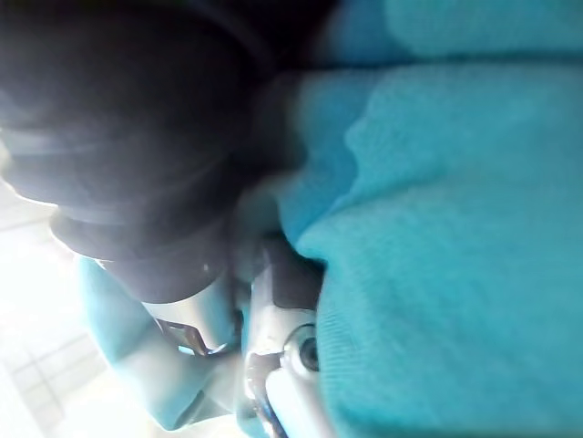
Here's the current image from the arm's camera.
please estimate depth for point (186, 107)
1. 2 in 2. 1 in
1
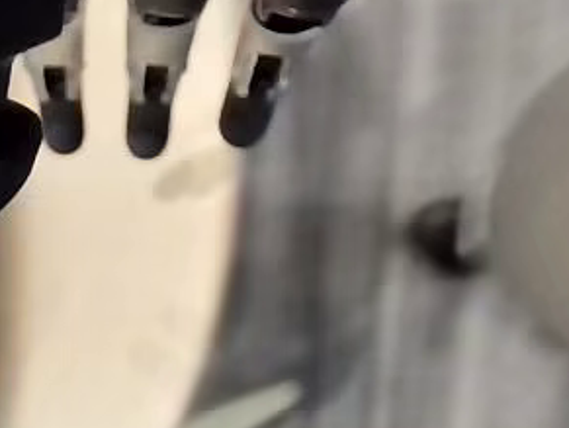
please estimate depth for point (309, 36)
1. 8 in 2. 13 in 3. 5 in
3
